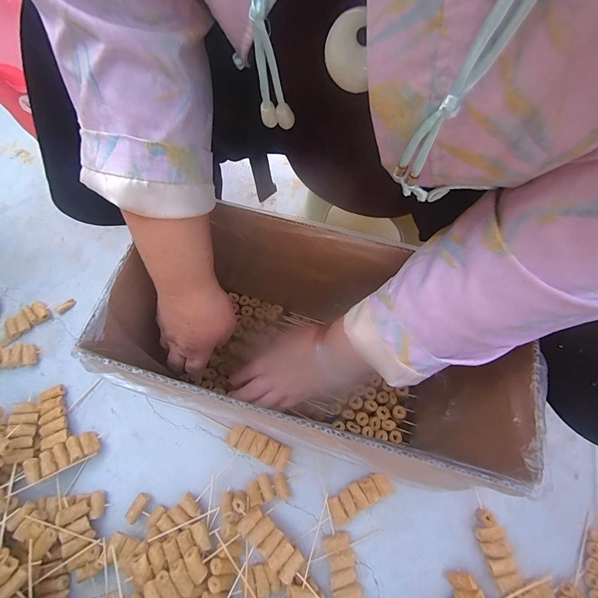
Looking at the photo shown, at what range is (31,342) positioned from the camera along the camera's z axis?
24.25 inches

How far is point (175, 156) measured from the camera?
9.15 inches

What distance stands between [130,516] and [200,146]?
53.2 cm

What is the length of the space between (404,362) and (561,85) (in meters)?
0.213

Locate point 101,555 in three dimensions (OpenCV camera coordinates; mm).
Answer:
(-279, 363, 456)

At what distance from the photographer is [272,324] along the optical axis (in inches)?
21.13

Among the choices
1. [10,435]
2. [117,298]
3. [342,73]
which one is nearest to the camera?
[342,73]

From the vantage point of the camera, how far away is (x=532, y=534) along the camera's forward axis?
520 mm

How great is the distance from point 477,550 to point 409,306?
47.5 centimetres

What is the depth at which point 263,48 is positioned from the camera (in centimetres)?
18.0

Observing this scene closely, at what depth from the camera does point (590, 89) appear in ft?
0.407

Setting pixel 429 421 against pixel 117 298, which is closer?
pixel 117 298

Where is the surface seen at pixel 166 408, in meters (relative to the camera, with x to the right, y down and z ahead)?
(-0.232, 0.192, 0.564)

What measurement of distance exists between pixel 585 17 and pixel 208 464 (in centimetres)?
60.3

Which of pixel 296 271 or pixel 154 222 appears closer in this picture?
pixel 154 222

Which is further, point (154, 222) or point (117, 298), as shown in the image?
point (117, 298)

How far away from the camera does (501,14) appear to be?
11.9cm

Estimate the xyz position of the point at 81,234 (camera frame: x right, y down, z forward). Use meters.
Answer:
(-0.475, -0.142, 0.702)

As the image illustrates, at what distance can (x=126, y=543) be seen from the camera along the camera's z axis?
0.465 metres

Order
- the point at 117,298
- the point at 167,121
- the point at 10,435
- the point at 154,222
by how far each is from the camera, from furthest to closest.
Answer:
the point at 10,435 > the point at 117,298 > the point at 154,222 > the point at 167,121

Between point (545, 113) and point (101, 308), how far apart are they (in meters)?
0.326

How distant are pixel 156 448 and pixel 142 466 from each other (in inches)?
1.28

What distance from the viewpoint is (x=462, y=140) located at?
0.165m
